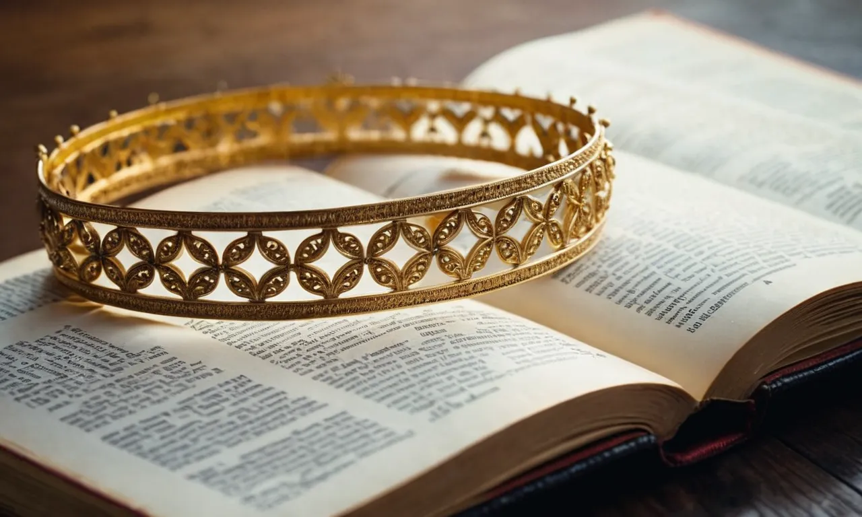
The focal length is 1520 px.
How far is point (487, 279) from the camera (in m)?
0.432
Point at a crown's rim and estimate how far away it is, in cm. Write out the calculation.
Position in the image: (318, 215)
Opposite edges: (42, 180), (598, 150)
Size in pixels = sqrt((598 - 42)^2 + (180 - 150)^2) = 557 px
True size: about 15.5 cm
Depth = focal length * true size / size in pixels = 1520 * 15.5 / 557 = 42.3 cm
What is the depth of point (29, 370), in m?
0.400
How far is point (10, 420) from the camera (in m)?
0.378
